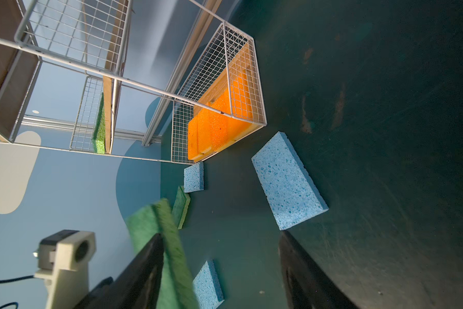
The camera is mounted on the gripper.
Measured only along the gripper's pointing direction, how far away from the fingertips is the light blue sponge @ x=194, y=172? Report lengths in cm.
37.3cm.
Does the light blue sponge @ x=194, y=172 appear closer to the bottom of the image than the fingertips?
No.
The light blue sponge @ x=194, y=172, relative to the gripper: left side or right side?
Left.
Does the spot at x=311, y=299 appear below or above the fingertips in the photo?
Below.
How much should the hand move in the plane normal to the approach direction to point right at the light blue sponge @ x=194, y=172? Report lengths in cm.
6.9cm left, 21.1cm down.
